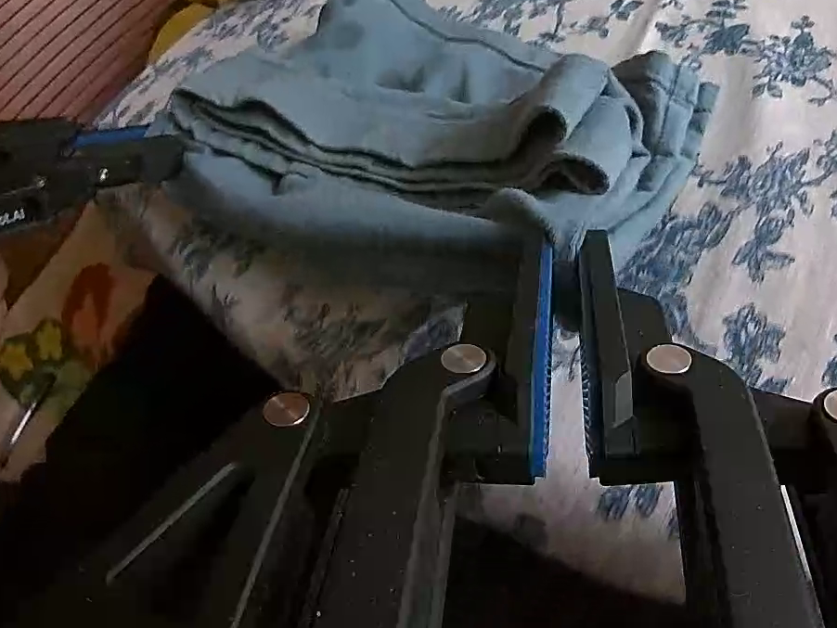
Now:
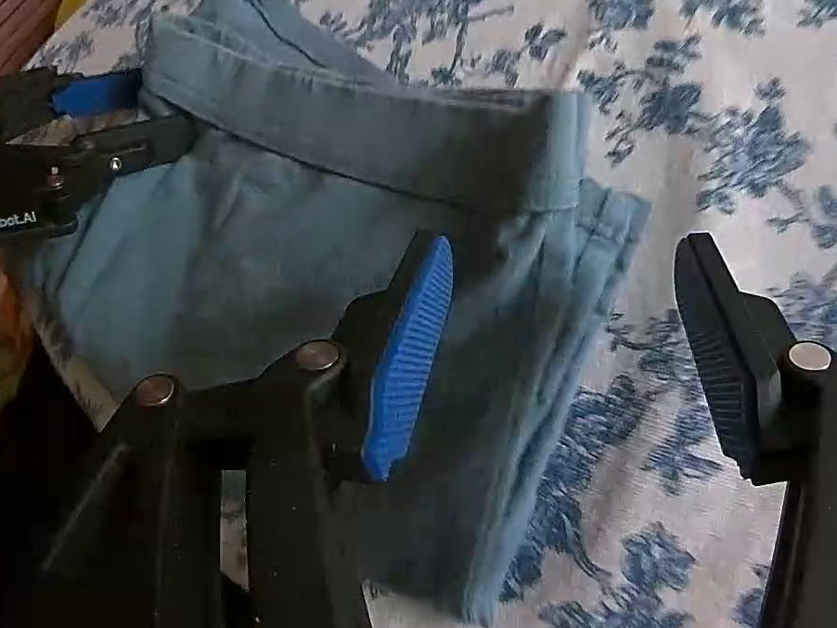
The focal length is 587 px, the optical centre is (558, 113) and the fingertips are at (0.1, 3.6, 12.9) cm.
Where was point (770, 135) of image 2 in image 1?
[804, 50]
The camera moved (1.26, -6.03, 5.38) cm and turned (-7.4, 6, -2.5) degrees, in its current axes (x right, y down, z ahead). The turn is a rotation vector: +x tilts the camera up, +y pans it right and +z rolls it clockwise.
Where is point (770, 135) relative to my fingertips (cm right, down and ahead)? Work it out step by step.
Match in image 1: (804, 50)
Lens distortion: noticeable, but triangulation still works here
With the camera's turn undone = (804, 50) rotated by (7.4, -6, 2.5) degrees = (743, -15)
Parallax in y = -15 - 135 = -150 px
Pixels from centre = -15 - 113 = -128 px
Depth = (focal length · move down - pixels from centre · move ahead) / parallax = (587 · (-6.03) - (-128) · 5.38) / (-150) = (-3539.61 - (-688.64)) / (-150) = -2850.97 / (-150) = 19.0 cm
Right of the camera ≈ 7.2 cm
Down from the camera ≈ 0.8 cm
From the fingertips = (right, down, depth) - fingertips = (7.2, 0.8, 19.0) - (0.1, 3.6, 12.9) = (7.1, -2.8, 6.1) cm
Is that point where the fingertips would close? no
